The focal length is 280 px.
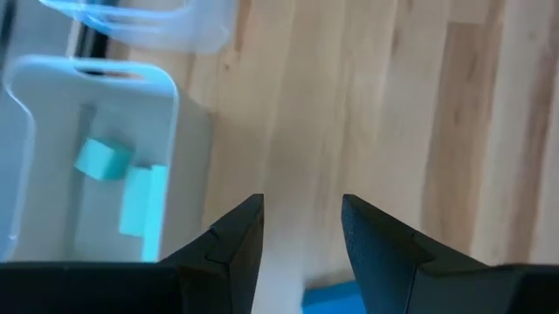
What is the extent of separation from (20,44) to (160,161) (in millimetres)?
200

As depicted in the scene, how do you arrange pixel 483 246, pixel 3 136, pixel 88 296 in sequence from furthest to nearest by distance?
pixel 3 136
pixel 483 246
pixel 88 296

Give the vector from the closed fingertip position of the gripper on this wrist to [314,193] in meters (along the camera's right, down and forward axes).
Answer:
(0.018, 0.009, 0.131)

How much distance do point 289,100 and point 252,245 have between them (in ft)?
0.607

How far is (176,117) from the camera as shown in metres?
0.180

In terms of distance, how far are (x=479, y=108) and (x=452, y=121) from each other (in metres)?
0.023

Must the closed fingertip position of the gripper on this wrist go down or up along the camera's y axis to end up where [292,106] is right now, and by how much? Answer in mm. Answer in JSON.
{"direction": "up", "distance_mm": 65}

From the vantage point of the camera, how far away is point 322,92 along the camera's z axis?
0.800 ft

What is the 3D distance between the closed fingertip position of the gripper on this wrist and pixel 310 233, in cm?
13.7

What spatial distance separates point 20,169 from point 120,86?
0.151 m

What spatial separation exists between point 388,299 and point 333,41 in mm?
222

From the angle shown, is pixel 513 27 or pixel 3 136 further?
pixel 3 136

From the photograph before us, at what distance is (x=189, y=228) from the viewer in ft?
0.764

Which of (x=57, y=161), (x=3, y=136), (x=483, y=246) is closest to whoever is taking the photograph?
(x=483, y=246)

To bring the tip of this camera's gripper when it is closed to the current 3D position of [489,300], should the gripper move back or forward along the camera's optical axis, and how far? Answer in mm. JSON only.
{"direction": "back", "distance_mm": 66}

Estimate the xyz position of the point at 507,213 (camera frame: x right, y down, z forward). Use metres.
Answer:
(0.178, 0.042, 0.220)

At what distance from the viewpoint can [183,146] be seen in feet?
0.647

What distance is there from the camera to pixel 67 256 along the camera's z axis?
26.2 centimetres

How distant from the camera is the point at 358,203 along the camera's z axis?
9.6 centimetres

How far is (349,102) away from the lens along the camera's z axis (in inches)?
9.47

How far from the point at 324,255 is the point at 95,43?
0.293 metres

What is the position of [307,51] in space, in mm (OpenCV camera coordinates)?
(22, -96, 248)

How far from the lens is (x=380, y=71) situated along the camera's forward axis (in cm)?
23.9

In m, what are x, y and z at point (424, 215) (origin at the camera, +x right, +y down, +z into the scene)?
(0.115, 0.045, 0.228)

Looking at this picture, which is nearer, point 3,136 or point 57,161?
point 57,161

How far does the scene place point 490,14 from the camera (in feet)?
0.754
